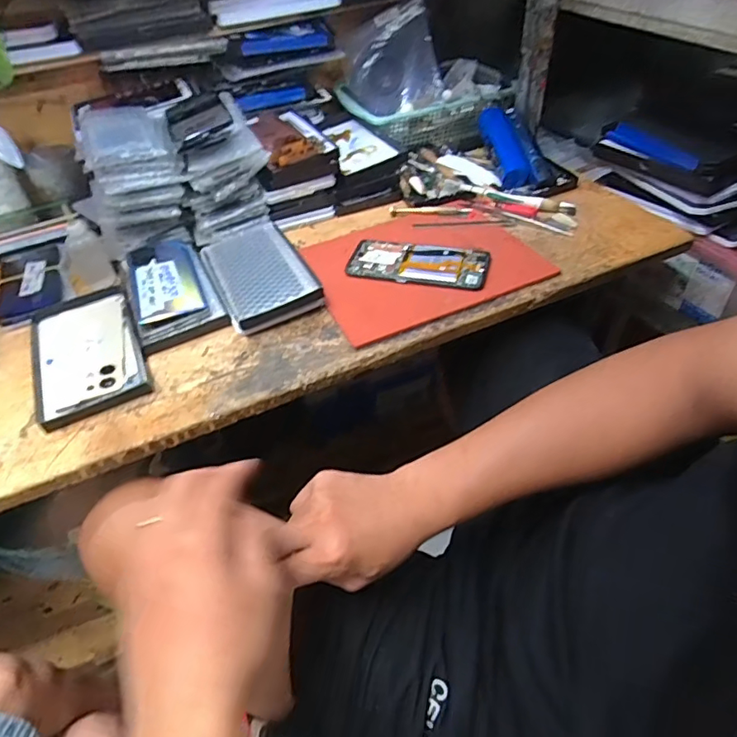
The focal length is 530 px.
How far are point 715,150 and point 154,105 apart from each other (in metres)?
0.704

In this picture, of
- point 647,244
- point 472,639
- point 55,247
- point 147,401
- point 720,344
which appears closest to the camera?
point 720,344

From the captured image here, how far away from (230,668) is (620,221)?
624mm

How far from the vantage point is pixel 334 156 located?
660mm

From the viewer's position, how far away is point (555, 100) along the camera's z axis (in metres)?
1.015

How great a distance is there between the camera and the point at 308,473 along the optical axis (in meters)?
1.097

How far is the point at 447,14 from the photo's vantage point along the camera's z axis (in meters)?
0.813

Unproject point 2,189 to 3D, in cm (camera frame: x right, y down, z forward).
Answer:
(-50.4, -24.7, 69.9)

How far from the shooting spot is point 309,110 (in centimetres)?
78.5

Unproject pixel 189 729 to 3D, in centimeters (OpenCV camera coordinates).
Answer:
(-8.4, 16.8, 25.0)

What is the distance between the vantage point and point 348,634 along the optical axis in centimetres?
43.9

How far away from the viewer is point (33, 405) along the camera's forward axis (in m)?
0.499

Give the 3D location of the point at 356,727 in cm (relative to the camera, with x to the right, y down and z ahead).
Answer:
(-1.0, 28.4, 42.9)

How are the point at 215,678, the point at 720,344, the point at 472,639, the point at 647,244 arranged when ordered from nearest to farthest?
the point at 215,678 → the point at 720,344 → the point at 472,639 → the point at 647,244

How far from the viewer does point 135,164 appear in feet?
1.933

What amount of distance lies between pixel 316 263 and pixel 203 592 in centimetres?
43.4

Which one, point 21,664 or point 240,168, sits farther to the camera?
point 240,168

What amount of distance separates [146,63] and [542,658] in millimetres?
804

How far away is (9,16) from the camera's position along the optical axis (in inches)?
25.90

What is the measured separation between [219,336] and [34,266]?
0.954ft

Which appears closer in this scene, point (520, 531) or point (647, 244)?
point (520, 531)

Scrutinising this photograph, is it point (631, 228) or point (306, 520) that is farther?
point (631, 228)

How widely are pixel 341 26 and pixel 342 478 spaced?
0.701m
